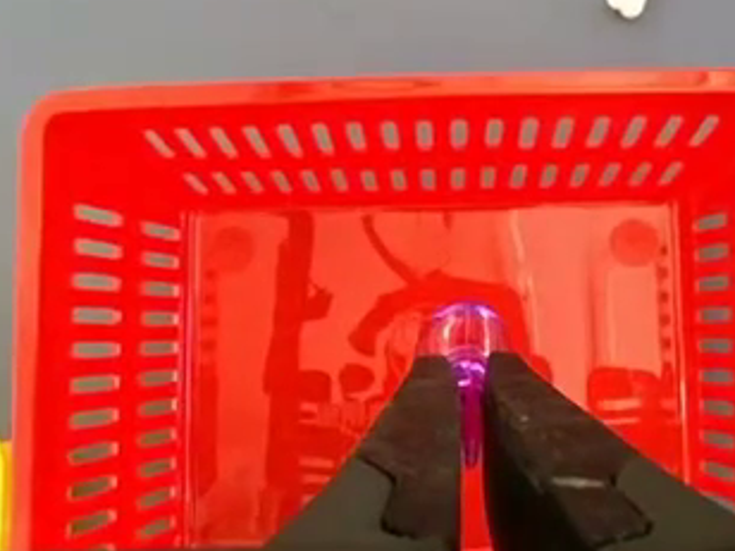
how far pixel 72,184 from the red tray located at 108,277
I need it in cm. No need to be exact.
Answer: Approximately 2 cm.
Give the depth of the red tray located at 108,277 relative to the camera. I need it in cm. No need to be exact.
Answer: Depth: 17 cm.
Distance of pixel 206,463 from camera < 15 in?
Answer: Yes
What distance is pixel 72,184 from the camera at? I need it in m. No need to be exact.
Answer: About 0.15 m.
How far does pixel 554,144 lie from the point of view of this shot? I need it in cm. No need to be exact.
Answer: Pixel 554,144 sits about 16 cm away.
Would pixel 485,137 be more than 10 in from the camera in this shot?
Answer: No
